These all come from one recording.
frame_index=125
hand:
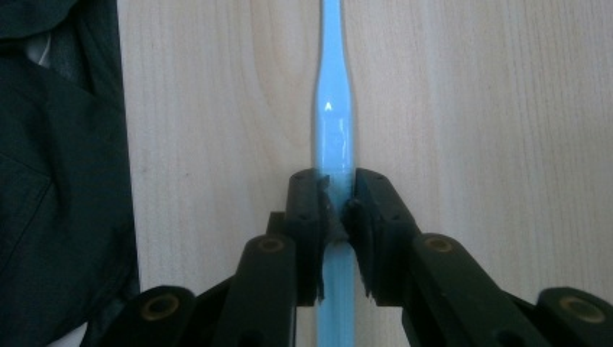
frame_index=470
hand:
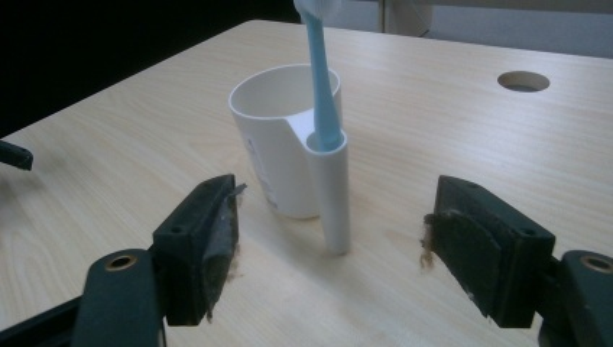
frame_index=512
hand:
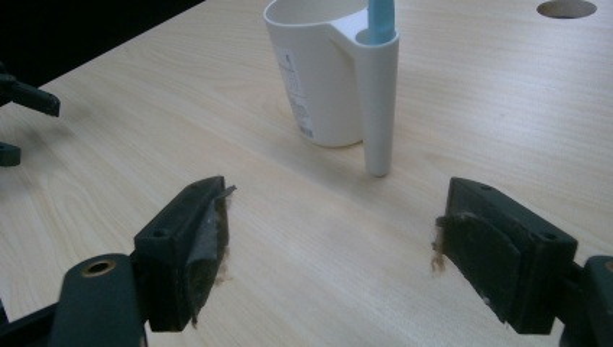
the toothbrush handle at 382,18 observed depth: 13.7 centimeters
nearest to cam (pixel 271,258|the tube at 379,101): The tube at 379,101
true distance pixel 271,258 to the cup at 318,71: 11.8 centimeters
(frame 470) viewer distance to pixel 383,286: 20.1 centimeters
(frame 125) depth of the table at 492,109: 11.2 centimeters
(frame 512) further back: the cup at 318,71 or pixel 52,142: Pixel 52,142
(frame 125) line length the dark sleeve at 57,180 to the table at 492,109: 24.2 centimeters
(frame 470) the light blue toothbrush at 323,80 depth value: 13.1 centimeters
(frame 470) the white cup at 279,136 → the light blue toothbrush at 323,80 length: 6.4 centimeters
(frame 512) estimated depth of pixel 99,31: 51.4 centimeters
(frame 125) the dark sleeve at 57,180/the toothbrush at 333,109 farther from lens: The dark sleeve
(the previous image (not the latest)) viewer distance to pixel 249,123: 18.8 centimeters
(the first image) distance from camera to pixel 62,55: 20.7 centimeters
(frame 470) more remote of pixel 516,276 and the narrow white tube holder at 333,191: The narrow white tube holder at 333,191
